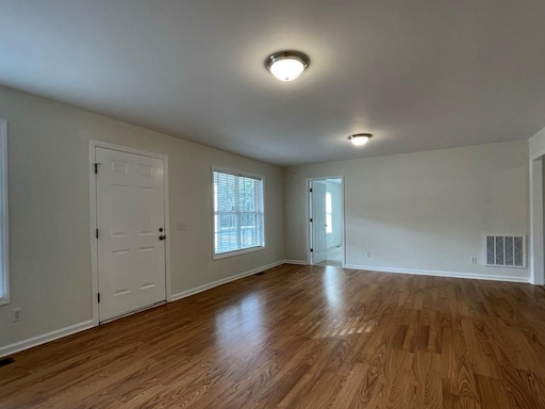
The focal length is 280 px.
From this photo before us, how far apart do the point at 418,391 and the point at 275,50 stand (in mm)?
2615

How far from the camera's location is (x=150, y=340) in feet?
9.16

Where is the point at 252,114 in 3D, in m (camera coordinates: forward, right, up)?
(3.42, -0.23, 1.06)

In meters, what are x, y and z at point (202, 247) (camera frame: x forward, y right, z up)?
(4.70, -1.17, -0.74)

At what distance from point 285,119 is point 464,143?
3390 mm

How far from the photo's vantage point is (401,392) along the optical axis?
182 centimetres

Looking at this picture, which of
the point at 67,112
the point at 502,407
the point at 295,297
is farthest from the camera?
the point at 295,297

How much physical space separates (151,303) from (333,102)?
3.47 m

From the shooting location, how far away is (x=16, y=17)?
70.5 inches

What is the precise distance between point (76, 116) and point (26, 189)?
949mm

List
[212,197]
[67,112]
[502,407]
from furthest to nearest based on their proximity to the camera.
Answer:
[212,197] → [67,112] → [502,407]

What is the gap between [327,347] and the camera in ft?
8.18

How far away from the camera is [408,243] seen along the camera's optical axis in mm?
5529

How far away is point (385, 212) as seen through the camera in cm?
578

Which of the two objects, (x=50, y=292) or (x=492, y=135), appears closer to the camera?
(x=50, y=292)

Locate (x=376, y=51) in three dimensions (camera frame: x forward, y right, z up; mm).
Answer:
(2128, 774, 1123)

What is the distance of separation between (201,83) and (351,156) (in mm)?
3949

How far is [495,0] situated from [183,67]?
83.3 inches

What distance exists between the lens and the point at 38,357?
8.15ft

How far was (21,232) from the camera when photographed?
2693mm

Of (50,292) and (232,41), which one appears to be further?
(50,292)

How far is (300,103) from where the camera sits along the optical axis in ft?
10.2
